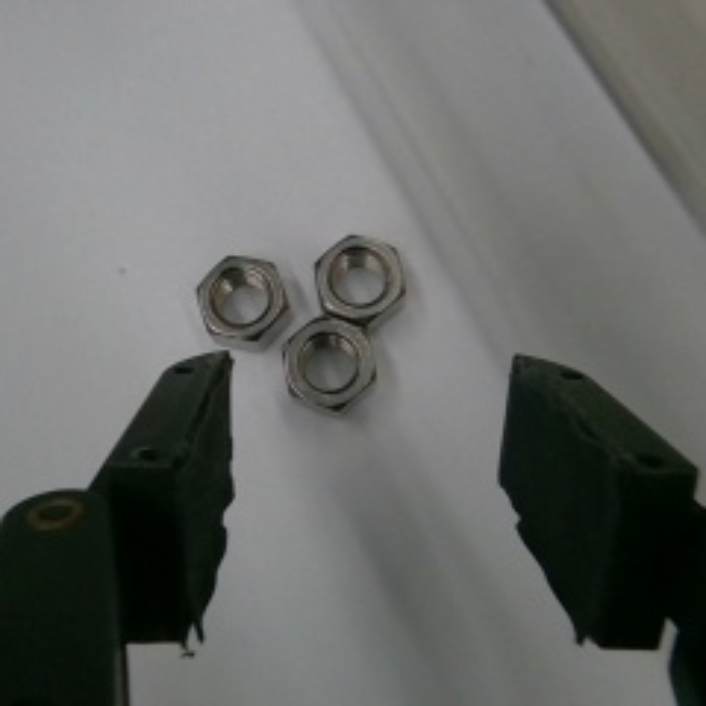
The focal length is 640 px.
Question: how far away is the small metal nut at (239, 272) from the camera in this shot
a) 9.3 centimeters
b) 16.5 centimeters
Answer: b

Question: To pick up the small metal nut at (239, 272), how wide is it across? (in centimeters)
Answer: 2.2 centimeters.

